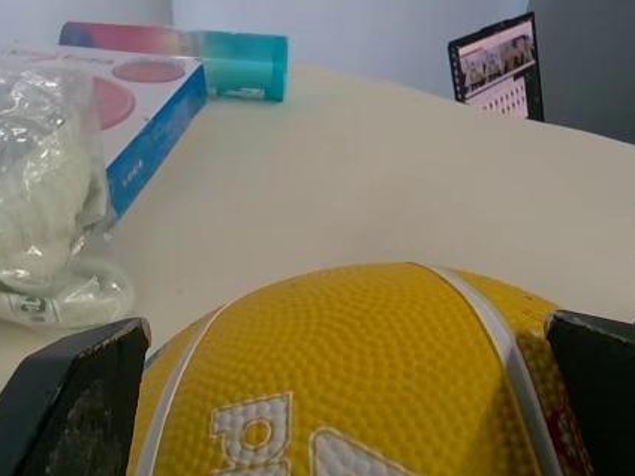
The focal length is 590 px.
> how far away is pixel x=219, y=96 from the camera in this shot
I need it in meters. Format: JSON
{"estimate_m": 0.611}
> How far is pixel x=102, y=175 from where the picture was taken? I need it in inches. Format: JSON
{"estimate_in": 13.8}
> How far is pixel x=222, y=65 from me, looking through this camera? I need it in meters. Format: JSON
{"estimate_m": 0.585}
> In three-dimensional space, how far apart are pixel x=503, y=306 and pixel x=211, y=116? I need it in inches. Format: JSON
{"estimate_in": 19.8}
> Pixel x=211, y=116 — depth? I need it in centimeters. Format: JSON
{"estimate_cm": 57.9}
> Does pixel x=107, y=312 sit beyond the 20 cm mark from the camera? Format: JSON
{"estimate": true}
